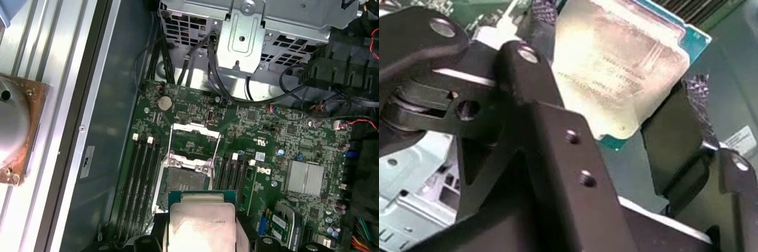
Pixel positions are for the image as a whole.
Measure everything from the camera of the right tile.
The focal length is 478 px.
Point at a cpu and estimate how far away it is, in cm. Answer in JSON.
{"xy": [619, 60], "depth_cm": 14.1}
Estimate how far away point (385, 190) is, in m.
0.315
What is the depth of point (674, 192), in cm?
12.9
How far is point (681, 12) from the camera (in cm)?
32.0
